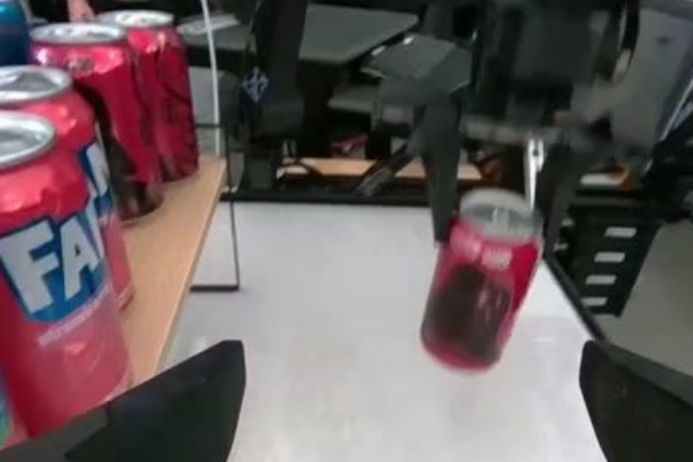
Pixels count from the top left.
If the red Fanta can @ (29, 89) and the red Coca-Cola can @ (487, 263) were packed into a tray keeping their left-to-right order from the photo, which end would the red Fanta can @ (29, 89) go in, right or left?

left

If the red Fanta can @ (29, 89) were mistakenly moved to exactly where the red Coca-Cola can @ (487, 263) is, would it shift to the right or left?

right

If someone denied that the red Fanta can @ (29, 89) is farther from the camera than the red Coca-Cola can @ (487, 263), would they be right or wrong?

right

